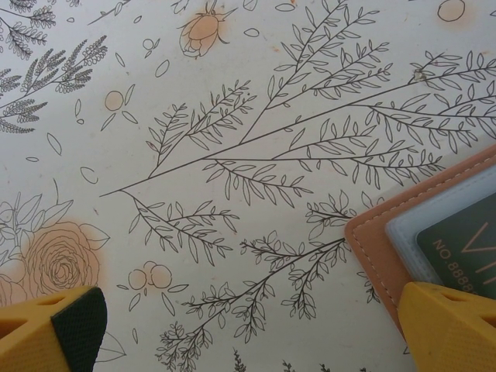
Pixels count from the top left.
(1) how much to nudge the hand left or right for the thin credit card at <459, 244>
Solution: Right by 60 mm
